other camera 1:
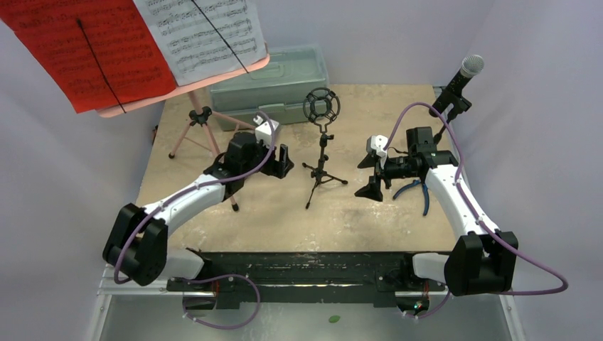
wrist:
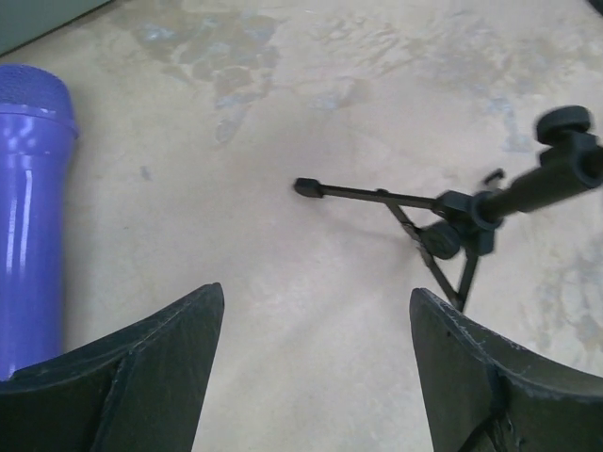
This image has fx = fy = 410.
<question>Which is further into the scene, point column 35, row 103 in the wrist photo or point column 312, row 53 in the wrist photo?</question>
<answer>point column 312, row 53 in the wrist photo</answer>
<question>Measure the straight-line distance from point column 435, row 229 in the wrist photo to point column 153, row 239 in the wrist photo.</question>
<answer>approx. 178 millimeters</answer>
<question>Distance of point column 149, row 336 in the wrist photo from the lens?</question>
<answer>approx. 96 millimeters</answer>
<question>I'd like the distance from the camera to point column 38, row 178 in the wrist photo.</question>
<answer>approx. 238 millimeters</answer>
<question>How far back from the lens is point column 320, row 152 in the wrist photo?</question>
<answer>approx. 307 millimeters</answer>
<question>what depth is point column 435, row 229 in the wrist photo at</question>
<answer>approx. 220 millimeters</answer>
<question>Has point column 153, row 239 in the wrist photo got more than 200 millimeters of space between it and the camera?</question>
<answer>yes</answer>
